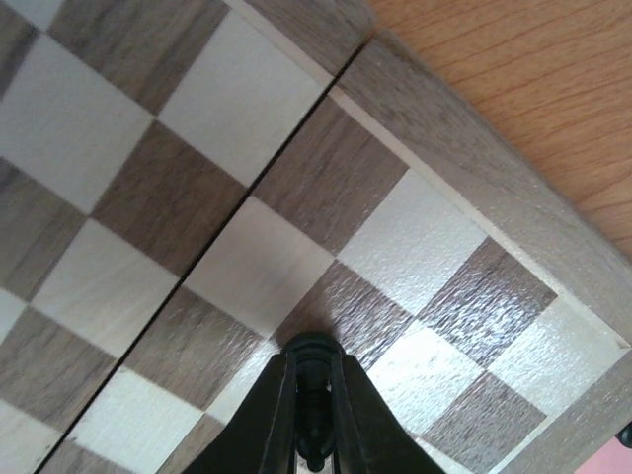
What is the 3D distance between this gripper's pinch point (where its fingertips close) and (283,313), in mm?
20

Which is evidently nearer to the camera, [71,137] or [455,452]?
[71,137]

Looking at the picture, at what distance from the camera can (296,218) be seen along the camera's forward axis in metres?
0.101

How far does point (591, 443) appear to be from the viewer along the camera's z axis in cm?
12.8

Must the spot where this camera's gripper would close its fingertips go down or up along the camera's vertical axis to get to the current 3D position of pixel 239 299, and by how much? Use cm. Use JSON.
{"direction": "up", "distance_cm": 1.8}

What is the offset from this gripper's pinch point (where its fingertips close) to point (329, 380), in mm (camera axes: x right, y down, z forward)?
(4, 1, 2)

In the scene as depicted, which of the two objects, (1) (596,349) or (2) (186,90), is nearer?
(2) (186,90)

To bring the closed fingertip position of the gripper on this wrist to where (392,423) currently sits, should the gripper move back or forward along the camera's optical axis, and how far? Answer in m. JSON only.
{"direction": "back", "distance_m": 0.034}

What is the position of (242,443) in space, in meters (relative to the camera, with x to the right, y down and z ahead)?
(-0.010, 0.030, 0.056)

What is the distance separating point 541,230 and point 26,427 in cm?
15.8

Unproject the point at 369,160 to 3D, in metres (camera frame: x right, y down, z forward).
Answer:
(0.015, -0.020, 0.098)

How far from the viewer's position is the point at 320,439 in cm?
8.0

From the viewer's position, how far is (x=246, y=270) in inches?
4.07

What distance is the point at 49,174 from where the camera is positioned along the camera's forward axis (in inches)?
3.71

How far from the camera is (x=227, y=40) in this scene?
0.089 m

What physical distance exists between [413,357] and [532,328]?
0.037 m

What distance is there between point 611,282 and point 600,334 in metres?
0.017

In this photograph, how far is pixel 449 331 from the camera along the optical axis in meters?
0.113

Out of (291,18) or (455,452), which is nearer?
(291,18)

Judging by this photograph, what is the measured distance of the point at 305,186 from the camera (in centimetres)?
9.9

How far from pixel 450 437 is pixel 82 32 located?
15.2 cm

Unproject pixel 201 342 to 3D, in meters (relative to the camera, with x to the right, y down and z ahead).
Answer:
(-0.031, 0.029, 0.108)

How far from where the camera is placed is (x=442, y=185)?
10.1 cm
